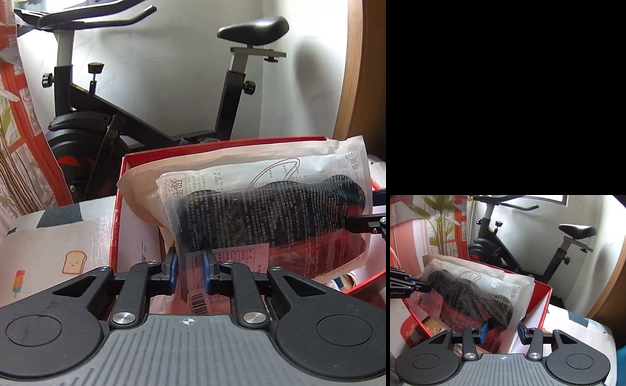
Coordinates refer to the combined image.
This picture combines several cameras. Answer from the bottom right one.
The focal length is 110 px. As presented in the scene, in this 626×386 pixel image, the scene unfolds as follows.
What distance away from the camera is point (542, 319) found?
169mm

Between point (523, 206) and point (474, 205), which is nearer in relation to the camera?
point (523, 206)

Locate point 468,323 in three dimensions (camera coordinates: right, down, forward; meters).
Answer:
(-0.052, 0.040, 0.157)

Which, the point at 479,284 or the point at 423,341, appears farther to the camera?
the point at 423,341

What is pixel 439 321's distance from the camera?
0.177m

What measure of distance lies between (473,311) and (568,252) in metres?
0.958

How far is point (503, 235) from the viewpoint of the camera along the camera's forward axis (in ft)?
3.146

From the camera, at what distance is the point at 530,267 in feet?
3.351

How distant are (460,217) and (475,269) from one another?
658mm

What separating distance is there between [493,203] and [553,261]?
577 millimetres

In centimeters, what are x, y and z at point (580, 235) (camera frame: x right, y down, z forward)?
(41.1, -33.4, 40.7)

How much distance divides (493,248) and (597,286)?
28.81 inches

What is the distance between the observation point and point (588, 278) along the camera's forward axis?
58.6 centimetres

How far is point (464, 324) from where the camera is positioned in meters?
0.159

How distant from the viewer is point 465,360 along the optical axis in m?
0.058

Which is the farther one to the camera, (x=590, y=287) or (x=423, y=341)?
(x=590, y=287)

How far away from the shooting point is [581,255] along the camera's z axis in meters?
0.716
